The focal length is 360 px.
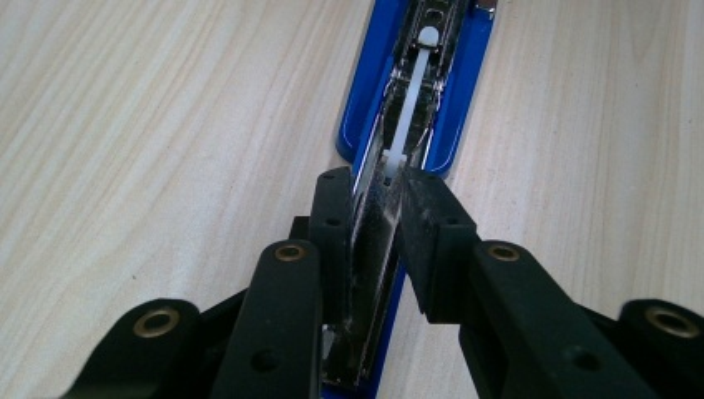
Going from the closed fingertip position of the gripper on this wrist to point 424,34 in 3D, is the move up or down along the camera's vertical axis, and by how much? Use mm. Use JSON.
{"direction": "up", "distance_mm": 64}

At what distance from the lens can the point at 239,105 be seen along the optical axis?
0.522ft

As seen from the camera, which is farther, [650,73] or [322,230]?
[650,73]

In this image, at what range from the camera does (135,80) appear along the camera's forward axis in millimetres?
161

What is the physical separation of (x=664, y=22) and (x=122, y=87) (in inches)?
10.68

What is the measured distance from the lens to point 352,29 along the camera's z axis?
6.92 inches

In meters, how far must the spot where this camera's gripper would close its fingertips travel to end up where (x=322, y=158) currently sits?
0.050

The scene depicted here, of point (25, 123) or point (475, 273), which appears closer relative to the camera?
point (475, 273)

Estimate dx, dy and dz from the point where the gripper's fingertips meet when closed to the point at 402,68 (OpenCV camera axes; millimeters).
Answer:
(9, -50, 20)

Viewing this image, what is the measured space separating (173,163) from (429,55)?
0.363 feet

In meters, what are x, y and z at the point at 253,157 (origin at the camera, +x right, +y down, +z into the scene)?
(-0.042, -0.018, 0.151)

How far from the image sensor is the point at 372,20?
0.166 meters

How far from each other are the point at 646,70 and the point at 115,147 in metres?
0.250

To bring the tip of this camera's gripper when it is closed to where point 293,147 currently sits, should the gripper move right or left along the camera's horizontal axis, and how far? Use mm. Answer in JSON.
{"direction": "left", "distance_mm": 35}

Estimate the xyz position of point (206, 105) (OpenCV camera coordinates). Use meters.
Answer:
(-0.064, -0.041, 0.158)

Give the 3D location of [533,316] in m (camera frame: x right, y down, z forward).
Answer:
(0.029, 0.019, 0.057)

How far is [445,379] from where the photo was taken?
0.127m

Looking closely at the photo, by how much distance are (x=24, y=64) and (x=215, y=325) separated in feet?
0.575

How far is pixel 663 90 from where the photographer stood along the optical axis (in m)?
0.173

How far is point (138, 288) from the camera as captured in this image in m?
0.132

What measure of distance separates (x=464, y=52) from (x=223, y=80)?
0.357ft

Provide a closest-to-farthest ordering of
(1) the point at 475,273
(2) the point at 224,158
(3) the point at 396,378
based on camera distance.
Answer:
(1) the point at 475,273 < (3) the point at 396,378 < (2) the point at 224,158

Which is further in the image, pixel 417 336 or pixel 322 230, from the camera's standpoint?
pixel 417 336

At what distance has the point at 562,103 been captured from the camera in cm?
16.8

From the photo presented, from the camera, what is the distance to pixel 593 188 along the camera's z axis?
0.154 meters

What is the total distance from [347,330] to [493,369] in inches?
1.53

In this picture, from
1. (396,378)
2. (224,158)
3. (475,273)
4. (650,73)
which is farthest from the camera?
(650,73)
